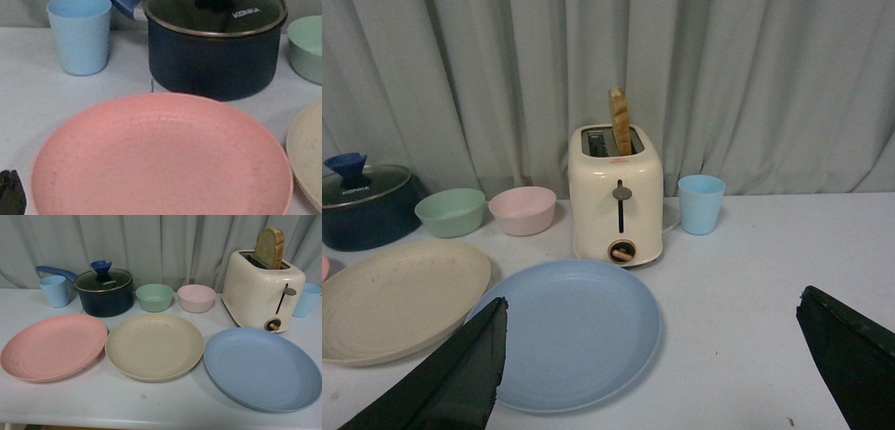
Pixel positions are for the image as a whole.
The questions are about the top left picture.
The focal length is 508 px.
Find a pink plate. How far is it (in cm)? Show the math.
Position in the image: (160, 181)
Opposite edges: (30, 187), (292, 187)
Size in the image = 292 - 30 = 262 px
True size: about 22.2 cm
Distance from the camera = focal length * true size / size in the image = 508 * 22.2 / 262 = 43.0 cm
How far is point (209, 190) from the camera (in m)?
0.46
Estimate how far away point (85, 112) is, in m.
0.51
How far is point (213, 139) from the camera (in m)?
0.52
